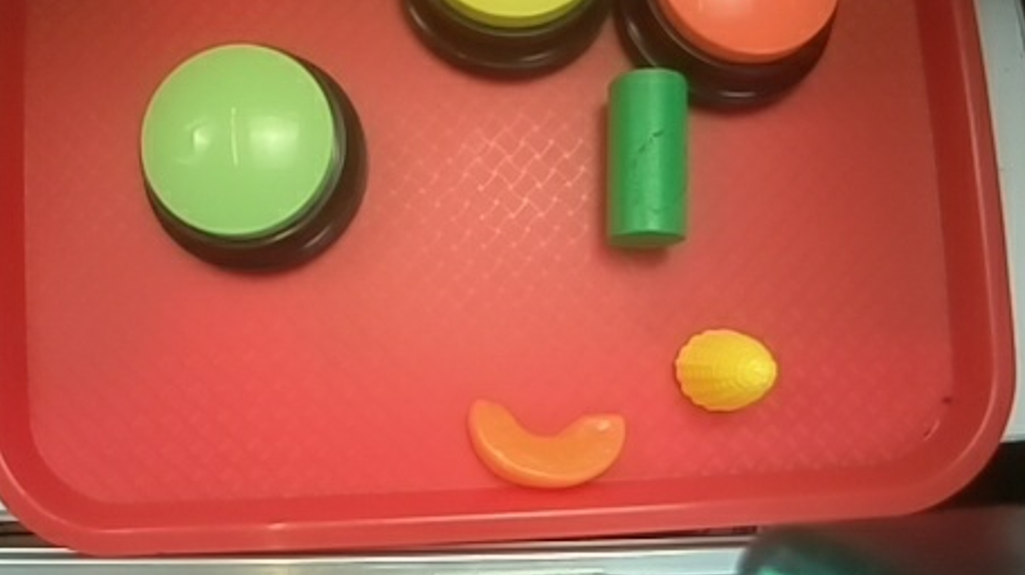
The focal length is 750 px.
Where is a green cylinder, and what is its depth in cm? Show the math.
Position in the image: (652, 95)
Endpoints: (610, 158), (686, 158)
Size in pixels = 686 - 610 = 76 px
Physical size ≈ 2.8 cm
Depth = focal length · physical size / size in pixels = 750 · 2.8 / 76 = 27.6 cm
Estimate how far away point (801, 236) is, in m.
0.30
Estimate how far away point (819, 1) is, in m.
0.26
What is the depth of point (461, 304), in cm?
29.2
